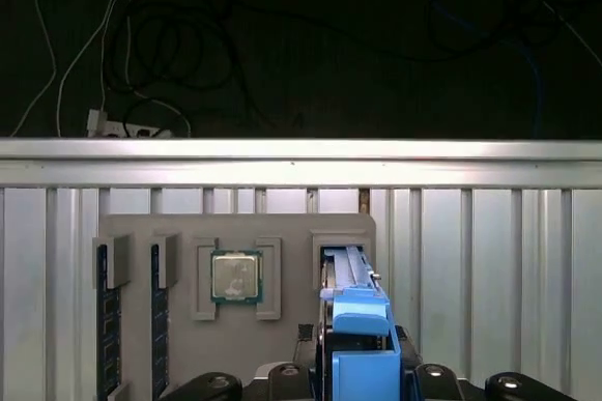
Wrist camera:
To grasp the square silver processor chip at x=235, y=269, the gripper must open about 0.033 m.
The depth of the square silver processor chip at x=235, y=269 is 0.294 m.
